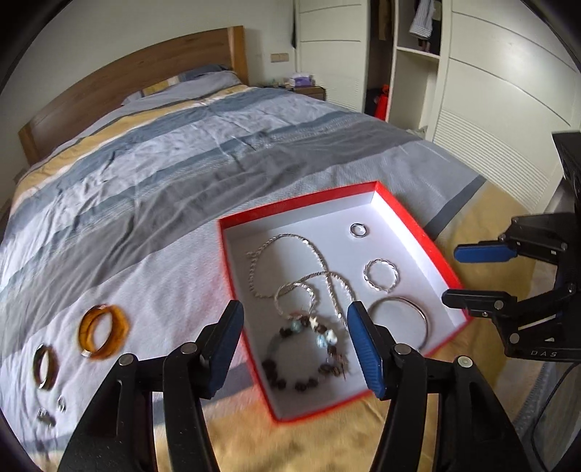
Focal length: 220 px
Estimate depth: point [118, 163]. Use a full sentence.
Point [118, 163] sits 49.3 cm from the camera.
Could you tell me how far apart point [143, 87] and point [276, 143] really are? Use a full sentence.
Point [276, 143] lies at a distance from point [143, 87] of about 136.4 cm.
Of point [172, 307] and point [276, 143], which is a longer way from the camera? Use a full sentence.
Of point [172, 307] and point [276, 143], the one sitting further away is point [276, 143].
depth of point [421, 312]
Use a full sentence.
The image puts point [421, 312] at a depth of 19.8 cm.
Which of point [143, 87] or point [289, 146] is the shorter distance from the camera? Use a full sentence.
Looking at point [143, 87] and point [289, 146], what sits nearer the lens is point [289, 146].
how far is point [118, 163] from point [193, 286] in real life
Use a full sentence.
The distance of point [193, 286] from point [118, 163] is about 59.1 cm.
